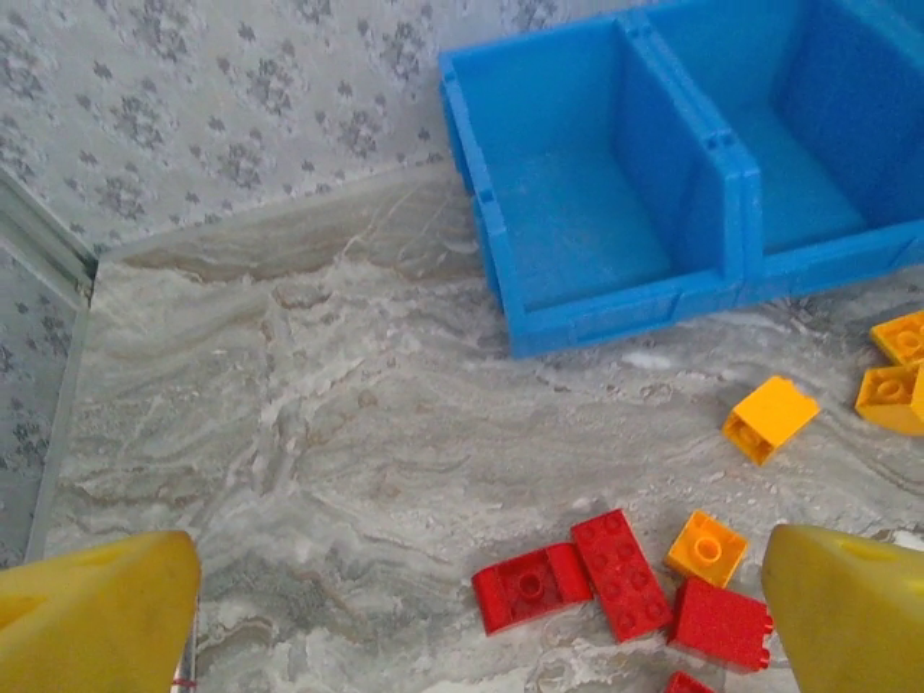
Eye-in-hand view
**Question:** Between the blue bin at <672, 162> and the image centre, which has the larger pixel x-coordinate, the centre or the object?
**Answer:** the object

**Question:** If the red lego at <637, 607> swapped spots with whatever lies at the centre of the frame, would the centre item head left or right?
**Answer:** right

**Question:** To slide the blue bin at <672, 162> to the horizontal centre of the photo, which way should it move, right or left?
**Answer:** left

